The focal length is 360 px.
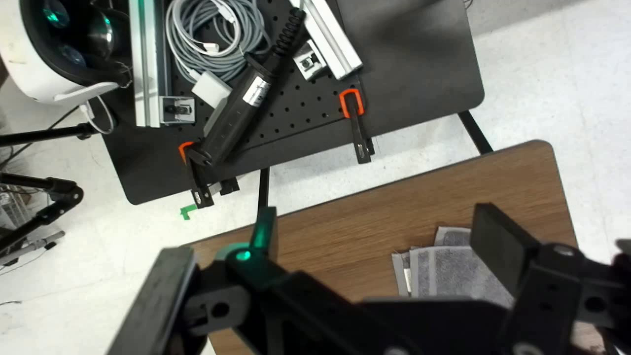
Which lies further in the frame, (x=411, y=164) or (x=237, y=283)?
(x=411, y=164)

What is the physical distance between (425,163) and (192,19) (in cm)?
92.4

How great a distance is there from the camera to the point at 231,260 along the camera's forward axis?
11.1 cm

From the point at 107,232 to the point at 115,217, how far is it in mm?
86

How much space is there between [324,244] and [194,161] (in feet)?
0.826

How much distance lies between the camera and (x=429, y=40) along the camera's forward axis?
19.94 inches

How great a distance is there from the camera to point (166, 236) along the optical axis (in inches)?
58.45

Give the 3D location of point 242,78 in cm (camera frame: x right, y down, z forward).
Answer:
(-10.5, -14.1, 50.9)

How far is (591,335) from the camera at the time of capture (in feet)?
1.817

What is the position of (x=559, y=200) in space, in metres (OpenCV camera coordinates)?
(0.351, 0.032, 0.524)

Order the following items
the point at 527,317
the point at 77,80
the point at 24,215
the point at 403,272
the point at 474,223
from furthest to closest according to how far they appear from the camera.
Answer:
1. the point at 24,215
2. the point at 403,272
3. the point at 77,80
4. the point at 474,223
5. the point at 527,317

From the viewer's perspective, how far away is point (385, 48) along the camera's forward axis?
0.519 meters

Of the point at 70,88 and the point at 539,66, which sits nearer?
the point at 70,88

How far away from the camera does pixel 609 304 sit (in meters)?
0.112

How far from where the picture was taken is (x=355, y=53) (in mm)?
483

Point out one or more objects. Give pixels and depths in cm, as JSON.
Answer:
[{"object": "black bench", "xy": [409, 64], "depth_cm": 51.8}, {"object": "towel", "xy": [453, 268], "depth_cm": 56.2}]

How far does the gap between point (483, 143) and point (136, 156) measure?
2.835 feet

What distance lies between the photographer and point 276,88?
550 millimetres
